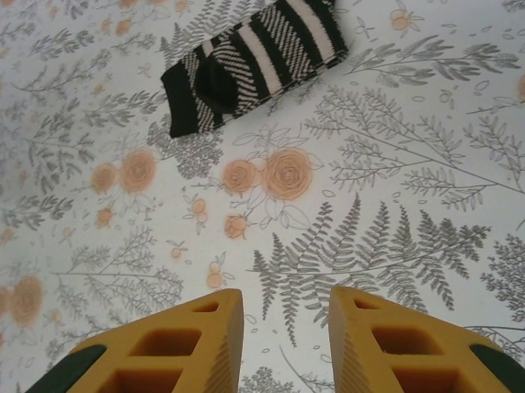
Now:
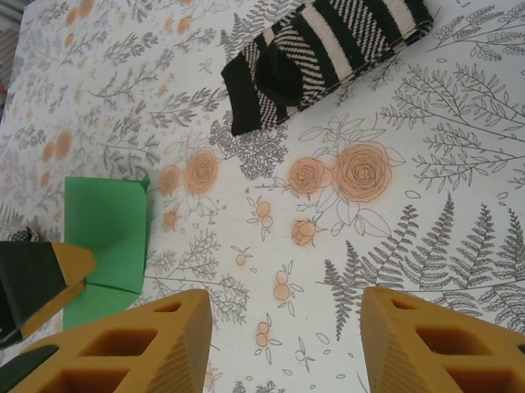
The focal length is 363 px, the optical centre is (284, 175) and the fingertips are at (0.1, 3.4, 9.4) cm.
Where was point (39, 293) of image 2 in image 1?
out of view
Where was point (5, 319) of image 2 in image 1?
out of view
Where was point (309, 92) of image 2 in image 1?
[243, 102]
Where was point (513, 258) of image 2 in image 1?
[402, 244]
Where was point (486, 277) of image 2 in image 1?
[383, 260]
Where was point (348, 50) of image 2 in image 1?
[279, 68]
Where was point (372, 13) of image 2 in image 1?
[300, 38]
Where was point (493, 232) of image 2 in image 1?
[388, 224]
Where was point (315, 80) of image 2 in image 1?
[250, 92]
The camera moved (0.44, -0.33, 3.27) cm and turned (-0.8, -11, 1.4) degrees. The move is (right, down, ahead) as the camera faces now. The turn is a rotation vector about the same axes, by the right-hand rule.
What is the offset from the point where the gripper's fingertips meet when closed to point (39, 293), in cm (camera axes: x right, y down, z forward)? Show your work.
Same point in image 1: out of view, so can't triangulate
Depth by eye ~ 25.0 cm
Right of the camera ~ -17.1 cm
Down from the camera ~ 8.2 cm
Offset = (right, down, depth) - fingertips = (-17.1, 8.2, 25.0) - (0.1, 3.4, 9.4) = (-17.2, 4.8, 15.6) cm
Is that point where the fingertips would close? no
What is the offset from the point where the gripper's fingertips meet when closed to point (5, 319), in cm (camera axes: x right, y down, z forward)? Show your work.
Same point in image 1: out of view, so can't triangulate
Depth by eye ~ 23.8 cm
Right of the camera ~ -18.5 cm
Down from the camera ~ 9.5 cm
Offset = (right, down, depth) - fingertips = (-18.5, 9.5, 23.8) - (0.1, 3.4, 9.4) = (-18.6, 6.1, 14.4) cm
Is that point where the fingertips would close? no
